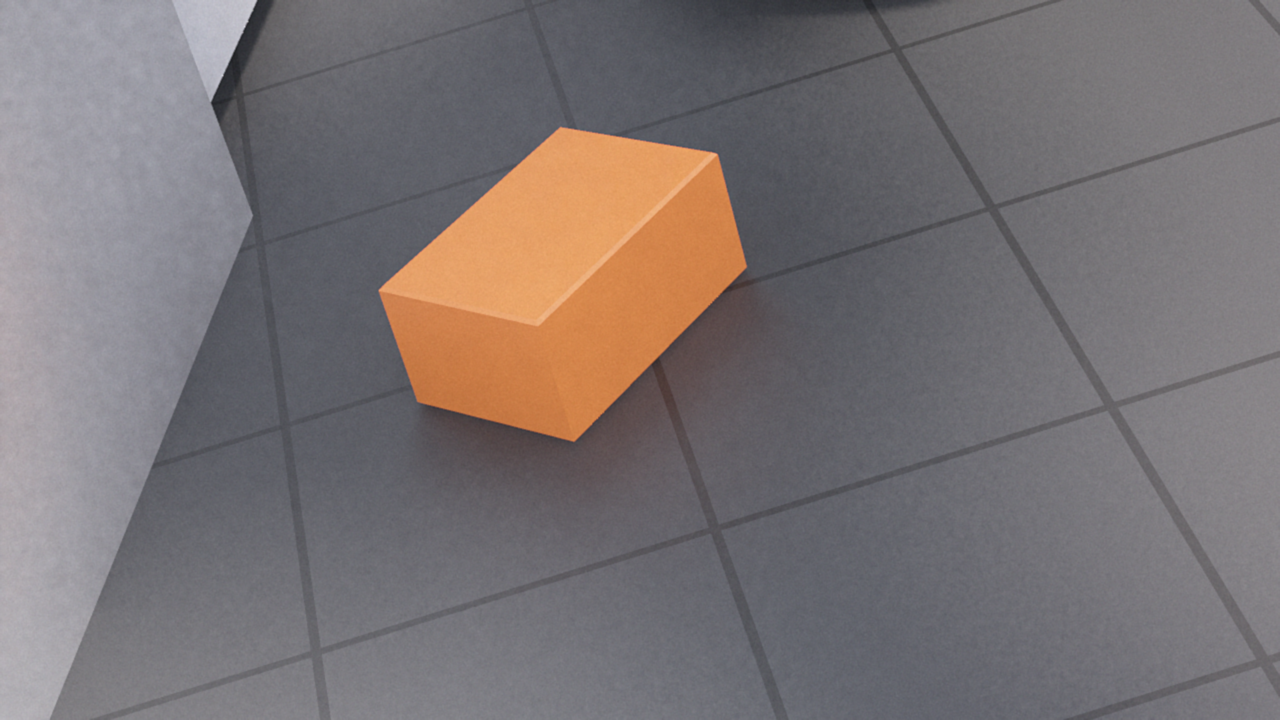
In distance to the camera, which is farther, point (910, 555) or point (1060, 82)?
point (1060, 82)

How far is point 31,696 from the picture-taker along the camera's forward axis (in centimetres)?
37.9

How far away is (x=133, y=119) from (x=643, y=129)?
90 mm

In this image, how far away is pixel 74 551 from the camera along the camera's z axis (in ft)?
1.308

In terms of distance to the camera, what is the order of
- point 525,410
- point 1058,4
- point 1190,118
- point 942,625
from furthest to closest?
point 1058,4, point 1190,118, point 525,410, point 942,625

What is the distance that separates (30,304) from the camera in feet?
1.296

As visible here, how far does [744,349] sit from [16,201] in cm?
10.9

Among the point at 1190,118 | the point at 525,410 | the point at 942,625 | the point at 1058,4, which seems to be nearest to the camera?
the point at 942,625

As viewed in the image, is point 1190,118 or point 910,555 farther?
point 1190,118

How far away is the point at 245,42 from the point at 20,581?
18.9cm

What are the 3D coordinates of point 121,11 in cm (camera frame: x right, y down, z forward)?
(-8.3, -5.6, 44.1)

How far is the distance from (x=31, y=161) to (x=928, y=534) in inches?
5.54

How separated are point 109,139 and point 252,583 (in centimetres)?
7.8

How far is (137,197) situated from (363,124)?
7.5cm

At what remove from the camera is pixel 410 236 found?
1.536ft

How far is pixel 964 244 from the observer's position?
0.426 meters

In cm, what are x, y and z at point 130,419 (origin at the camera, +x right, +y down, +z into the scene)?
(-7.8, 0.9, 42.4)

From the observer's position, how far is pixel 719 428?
15.84 inches

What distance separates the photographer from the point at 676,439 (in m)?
0.403

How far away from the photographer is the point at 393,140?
49.7 cm

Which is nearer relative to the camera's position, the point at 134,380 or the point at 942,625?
the point at 942,625

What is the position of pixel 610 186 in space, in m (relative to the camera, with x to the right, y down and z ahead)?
(-0.004, -0.026, 0.421)

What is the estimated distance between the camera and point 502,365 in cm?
40.6
